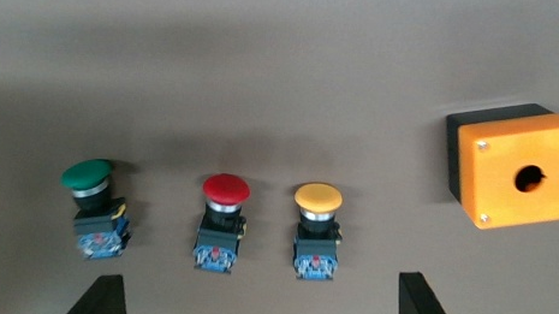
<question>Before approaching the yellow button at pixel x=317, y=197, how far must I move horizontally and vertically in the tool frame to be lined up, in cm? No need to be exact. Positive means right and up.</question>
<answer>[3, -3]</answer>
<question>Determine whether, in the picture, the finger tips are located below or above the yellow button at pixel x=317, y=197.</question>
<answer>below</answer>
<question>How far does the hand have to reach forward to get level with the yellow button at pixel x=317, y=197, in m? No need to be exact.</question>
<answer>0.21</answer>
